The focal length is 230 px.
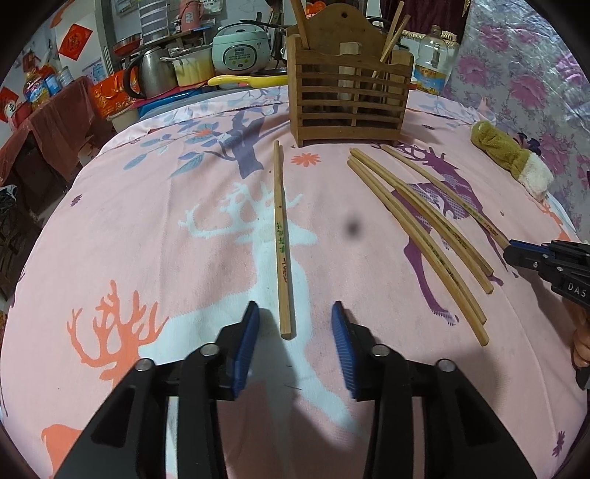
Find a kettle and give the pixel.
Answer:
[151,74]

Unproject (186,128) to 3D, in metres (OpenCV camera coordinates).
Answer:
(-0.183, -0.204, 0.305)

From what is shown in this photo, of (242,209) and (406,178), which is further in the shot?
(406,178)

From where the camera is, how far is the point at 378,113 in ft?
0.760

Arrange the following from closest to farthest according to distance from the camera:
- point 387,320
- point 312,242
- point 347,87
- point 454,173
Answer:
point 387,320 → point 312,242 → point 347,87 → point 454,173

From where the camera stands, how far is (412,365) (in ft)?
0.235

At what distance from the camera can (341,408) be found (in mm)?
92

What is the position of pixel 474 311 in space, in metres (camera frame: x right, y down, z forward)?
(0.123, 0.042, 0.117)

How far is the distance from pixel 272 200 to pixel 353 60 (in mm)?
182

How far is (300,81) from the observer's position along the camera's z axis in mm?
190

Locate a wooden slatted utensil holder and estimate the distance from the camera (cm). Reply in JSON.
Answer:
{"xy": [350, 100], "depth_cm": 21.4}

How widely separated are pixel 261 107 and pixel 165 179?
0.771 ft

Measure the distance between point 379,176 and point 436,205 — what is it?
64 mm

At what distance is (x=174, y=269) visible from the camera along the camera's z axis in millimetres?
141

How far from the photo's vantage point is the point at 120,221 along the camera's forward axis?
0.562ft

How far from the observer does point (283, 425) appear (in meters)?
0.087

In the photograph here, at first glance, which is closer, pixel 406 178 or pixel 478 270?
pixel 478 270

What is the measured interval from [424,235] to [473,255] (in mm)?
53

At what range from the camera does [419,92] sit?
0.447 metres
